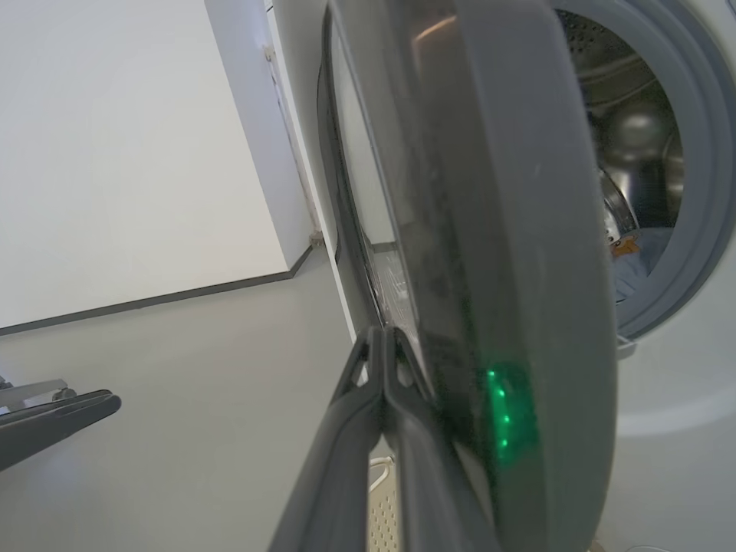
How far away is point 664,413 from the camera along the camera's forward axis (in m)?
0.293

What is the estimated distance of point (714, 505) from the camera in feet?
0.916

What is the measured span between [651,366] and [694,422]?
0.047 meters

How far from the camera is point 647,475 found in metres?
0.315

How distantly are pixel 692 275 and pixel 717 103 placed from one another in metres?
0.109

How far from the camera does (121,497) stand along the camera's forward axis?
69.1cm

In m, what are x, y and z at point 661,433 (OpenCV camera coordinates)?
(0.232, 0.125, 0.293)

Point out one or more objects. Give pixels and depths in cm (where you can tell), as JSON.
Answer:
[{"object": "clothes", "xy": [635, 265], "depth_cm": 40.5}, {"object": "steel drum", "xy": [631, 138]}]

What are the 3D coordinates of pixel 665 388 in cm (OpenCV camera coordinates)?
(23.2, 8.8, 29.1)

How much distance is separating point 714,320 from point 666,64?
16.9 cm

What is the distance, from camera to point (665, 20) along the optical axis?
0.672ft

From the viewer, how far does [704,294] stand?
0.249 metres

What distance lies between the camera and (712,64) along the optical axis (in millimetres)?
199

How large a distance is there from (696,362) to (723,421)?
0.042 m

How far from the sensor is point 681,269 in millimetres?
253
